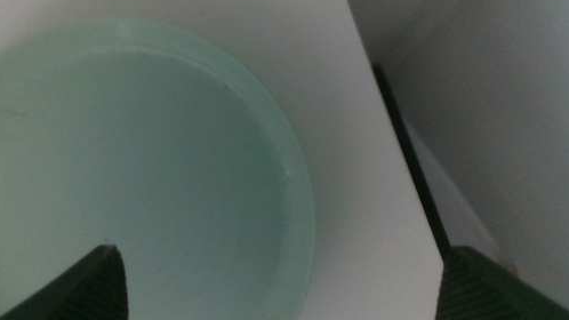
The green bowl near <104, 185> is at a depth of two hundred fifty millimetres.
Lining my fingers up with the green bowl near <104, 185> takes a sideways move of seventy-nine millimetres to the left.
